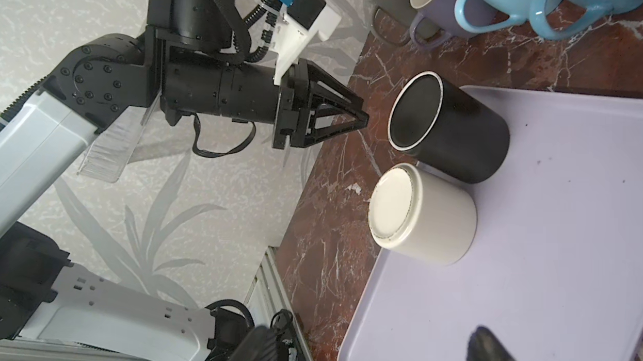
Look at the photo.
Question: Could a small rightward step, from the camera's view, help line the gripper up with the black mug?
Answer: yes

Question: Suppose you trimmed away the left half of the picture. Would most of the black mug remain?
Answer: yes

